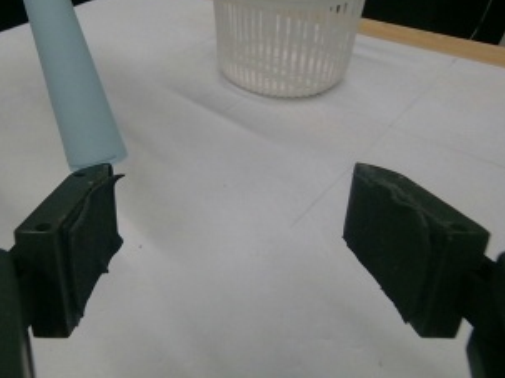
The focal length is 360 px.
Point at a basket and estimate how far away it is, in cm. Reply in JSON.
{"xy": [287, 19], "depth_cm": 27.1}
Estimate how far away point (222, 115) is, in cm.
31.3
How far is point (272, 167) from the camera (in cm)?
26.1
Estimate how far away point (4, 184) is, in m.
0.270
